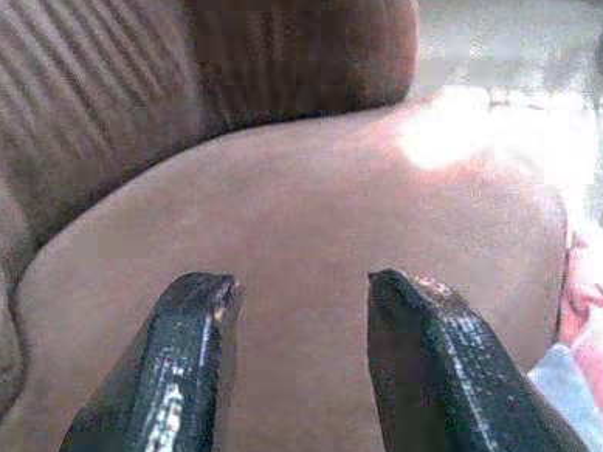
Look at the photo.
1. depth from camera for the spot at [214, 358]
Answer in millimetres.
70
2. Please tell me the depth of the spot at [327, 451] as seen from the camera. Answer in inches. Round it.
17
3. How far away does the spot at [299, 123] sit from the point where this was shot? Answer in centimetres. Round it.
87
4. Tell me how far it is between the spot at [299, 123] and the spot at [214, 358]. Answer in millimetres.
817
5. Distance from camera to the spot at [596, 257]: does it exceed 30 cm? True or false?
True
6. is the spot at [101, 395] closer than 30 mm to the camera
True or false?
False
